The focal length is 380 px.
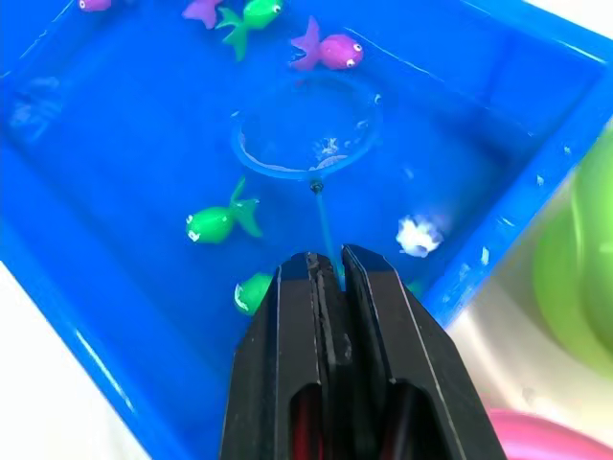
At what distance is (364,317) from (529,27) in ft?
0.42

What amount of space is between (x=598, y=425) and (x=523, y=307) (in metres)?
0.05

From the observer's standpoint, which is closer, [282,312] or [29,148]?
[282,312]

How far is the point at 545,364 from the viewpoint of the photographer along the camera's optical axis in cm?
15.0

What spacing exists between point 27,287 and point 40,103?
0.15 metres

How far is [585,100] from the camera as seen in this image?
12.2 centimetres

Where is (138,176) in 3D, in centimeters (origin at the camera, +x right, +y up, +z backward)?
(-8.8, 2.6, -19.3)

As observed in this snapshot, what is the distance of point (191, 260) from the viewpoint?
0.17 metres

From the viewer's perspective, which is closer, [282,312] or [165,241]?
[282,312]

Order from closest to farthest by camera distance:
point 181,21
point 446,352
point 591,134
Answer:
point 446,352, point 591,134, point 181,21

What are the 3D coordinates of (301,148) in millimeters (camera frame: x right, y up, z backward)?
(-3, 37, -176)

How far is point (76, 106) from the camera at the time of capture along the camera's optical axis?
217 millimetres

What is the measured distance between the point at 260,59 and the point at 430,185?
0.11 meters

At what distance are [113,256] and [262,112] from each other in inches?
3.98

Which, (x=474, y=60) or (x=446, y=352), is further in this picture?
(x=474, y=60)

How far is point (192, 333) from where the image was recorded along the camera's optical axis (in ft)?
0.53

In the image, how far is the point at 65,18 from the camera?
0.742ft

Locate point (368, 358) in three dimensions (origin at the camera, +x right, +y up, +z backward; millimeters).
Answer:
(10, -22, -62)

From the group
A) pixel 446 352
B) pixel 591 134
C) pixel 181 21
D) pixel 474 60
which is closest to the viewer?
pixel 446 352

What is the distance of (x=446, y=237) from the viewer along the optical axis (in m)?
0.16

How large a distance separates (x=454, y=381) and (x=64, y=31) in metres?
0.28

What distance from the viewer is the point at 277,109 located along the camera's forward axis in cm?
18.6

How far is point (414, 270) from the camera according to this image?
16.0 cm
